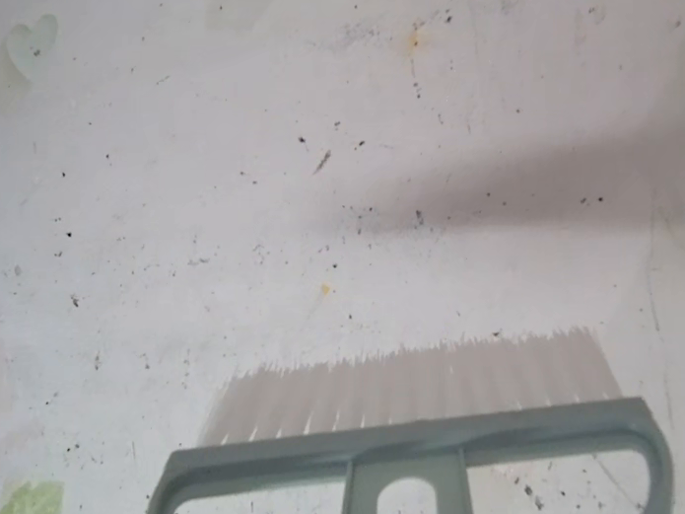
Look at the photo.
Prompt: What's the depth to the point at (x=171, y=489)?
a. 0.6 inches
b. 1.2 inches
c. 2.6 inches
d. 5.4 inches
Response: d. 5.4 inches

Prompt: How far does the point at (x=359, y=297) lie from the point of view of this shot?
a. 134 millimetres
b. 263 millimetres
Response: b. 263 millimetres

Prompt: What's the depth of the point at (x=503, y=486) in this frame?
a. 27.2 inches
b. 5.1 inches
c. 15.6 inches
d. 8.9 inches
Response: d. 8.9 inches

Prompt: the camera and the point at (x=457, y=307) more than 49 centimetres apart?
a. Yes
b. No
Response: b. No

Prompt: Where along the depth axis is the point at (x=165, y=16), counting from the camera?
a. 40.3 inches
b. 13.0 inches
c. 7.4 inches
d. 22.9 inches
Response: b. 13.0 inches

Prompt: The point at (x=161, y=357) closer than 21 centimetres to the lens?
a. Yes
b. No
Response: b. No

